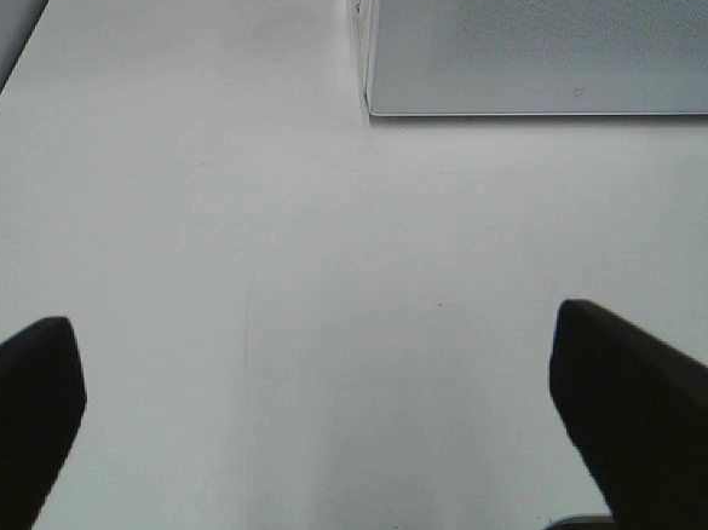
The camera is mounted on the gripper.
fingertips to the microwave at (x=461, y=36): 41.1 centimetres.
